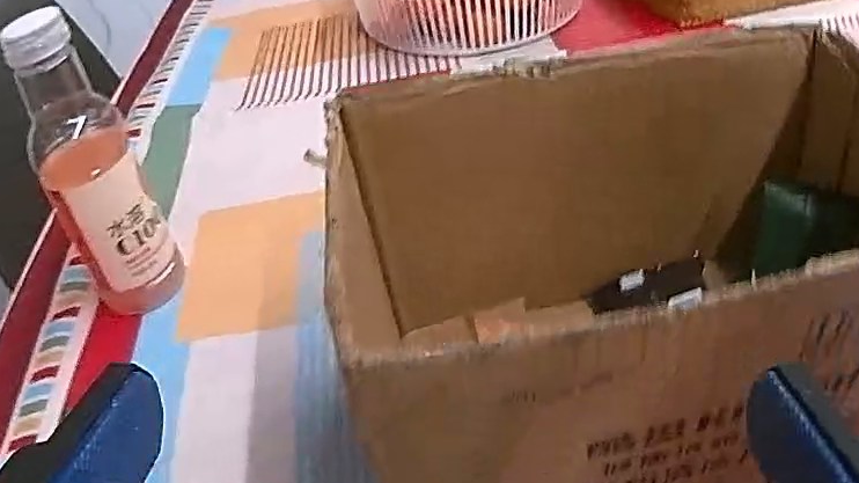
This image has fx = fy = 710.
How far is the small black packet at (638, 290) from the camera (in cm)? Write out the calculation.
Real size ≈ 6.5 cm
Edge pixels: (586, 303), (705, 274)
Size in pixels = √((705 − 586)² + (303 − 274)²) = 122 px
Distance = focal length × real size ÷ size in pixels = 710 × 6.5 ÷ 122 = 37.8 cm
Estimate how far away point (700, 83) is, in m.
0.31
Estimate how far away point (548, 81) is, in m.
0.30
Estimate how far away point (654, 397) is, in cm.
19.9
